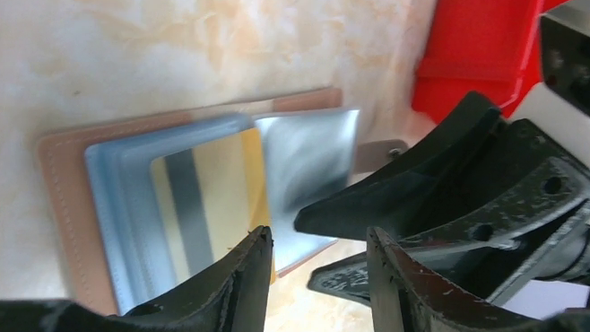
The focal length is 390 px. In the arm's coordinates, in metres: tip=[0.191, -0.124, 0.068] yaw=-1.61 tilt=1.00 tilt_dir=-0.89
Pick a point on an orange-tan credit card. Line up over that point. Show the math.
Orange-tan credit card: pixel (211, 191)
Going straight down, the gripper lands at: (241, 208)
Error right in the image: about -0.015 m
Error up in the image: about 0.011 m
Image right, in the arm's axes = (cos(yaw), sin(yaw)) = (cos(-1.61), sin(-1.61)) = (-0.039, -0.999)
Image up, in the arm's axes = (-sin(yaw), cos(yaw)) = (0.999, -0.039)
Move = error right * image right + error up * image up = -0.015 * (-0.039, -0.999) + 0.011 * (0.999, -0.039) = (0.012, 0.015) m
Target = tip + move = (0.191, -0.124) + (0.012, 0.015) = (0.203, -0.109) m
Distance to move = sqrt(0.012^2 + 0.015^2) = 0.019 m
Lined up already (within 0.02 m)? 0.019 < 0.02, so yes
